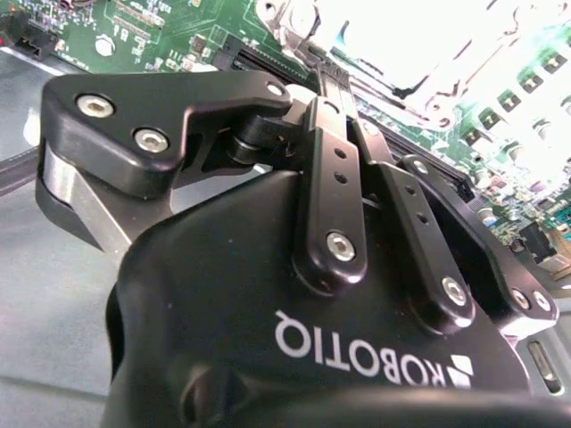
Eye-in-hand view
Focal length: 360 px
The z-distance from the camera to the socket @ (x=401, y=53) is 138 millimetres.
Relative to the camera, point (x=515, y=22) sits at a depth of 131 millimetres.
Seen from the camera, point (x=463, y=82) lies at a depth of 148 millimetres.
The z-distance from the camera to point (x=307, y=118) is 105 millimetres.
